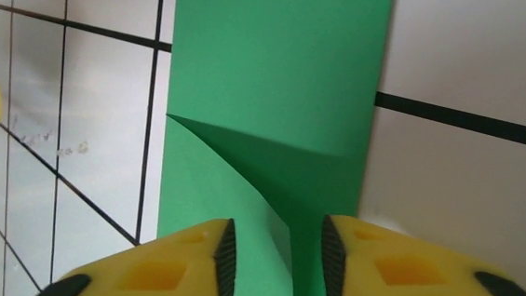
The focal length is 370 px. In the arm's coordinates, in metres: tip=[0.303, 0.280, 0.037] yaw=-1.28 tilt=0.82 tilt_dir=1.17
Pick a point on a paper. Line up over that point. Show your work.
Paper: pixel (290, 13)
Going straight down, the gripper lands at: (330, 214)
Error right in the image ≈ -0.010 m
Error up in the image ≈ 0.063 m
Image right, in the arm's axes = (cos(yaw), sin(yaw)) = (cos(-1.28), sin(-1.28)) = (0.287, -0.958)
Image up, in the arm's axes = (-sin(yaw), cos(yaw)) = (0.958, 0.287)
Move = error right × image right + error up × image up = -0.010 × (0.287, -0.958) + 0.063 × (0.958, 0.287) = (0.057, 0.028) m
Goal = tip + move = (0.303, 0.280) + (0.057, 0.028) = (0.360, 0.308) m
Distance to move = √(0.057² + 0.028²) = 0.064 m
Lined up before moving (within 0.02 m)? 0.064 ≥ 0.02, so no
